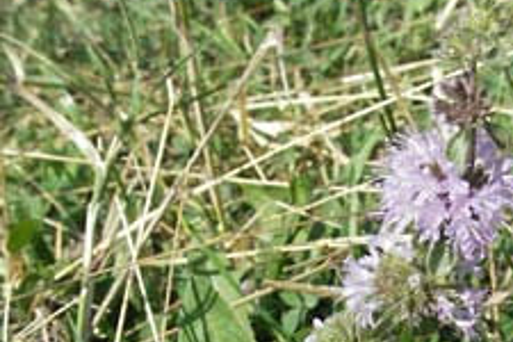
Q: Work out how much farther the spot at (74,190) lies from the camera than the purple flower cluster located at (432,224) does. Measure in inches. Roughly is fine.
A: 7 inches.
Q: please estimate depth for the spot at (119,263)
Measure in inches. Roughly is fine.
A: 18 inches.
Q: need distance the spot at (379,299) to the spot at (30,140)
Measure in inches. Roughly is fine.
A: 9 inches.
Q: How far apart, point to point, are the purple flower cluster located at (432,224) and the spot at (74,190)? Measure in inches. Roughly is fine.
A: 8 inches.
